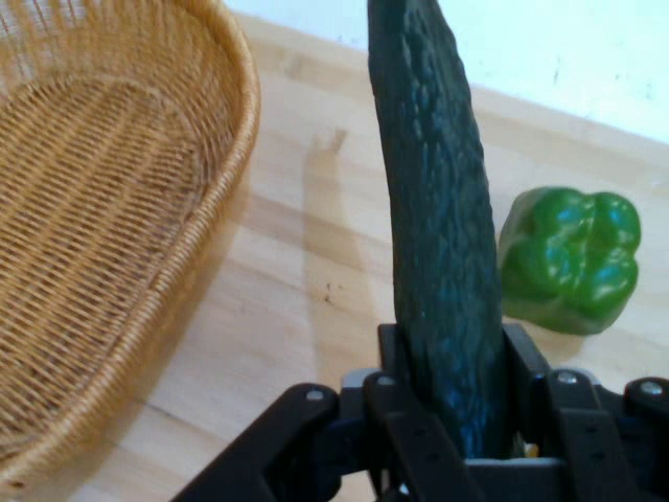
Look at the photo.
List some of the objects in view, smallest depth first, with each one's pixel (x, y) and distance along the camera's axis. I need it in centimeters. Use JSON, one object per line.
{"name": "green bell pepper", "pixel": [568, 264], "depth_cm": 29.2}
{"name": "brown wicker basket", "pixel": [128, 128], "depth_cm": 42.0}

